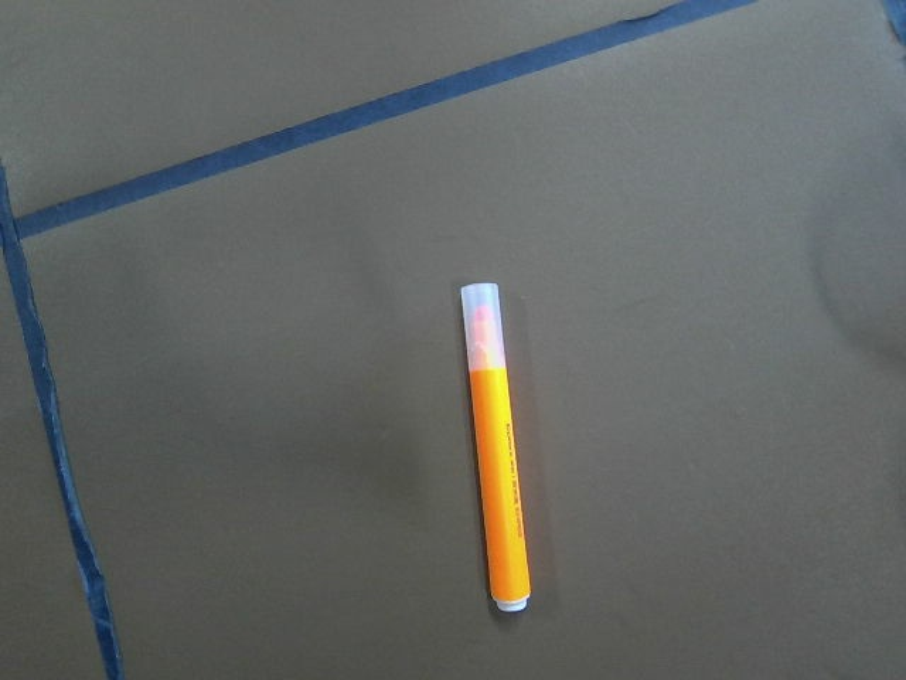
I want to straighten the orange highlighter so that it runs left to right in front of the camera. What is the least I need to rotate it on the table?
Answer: 84°
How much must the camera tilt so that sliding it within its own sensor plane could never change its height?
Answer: 6°
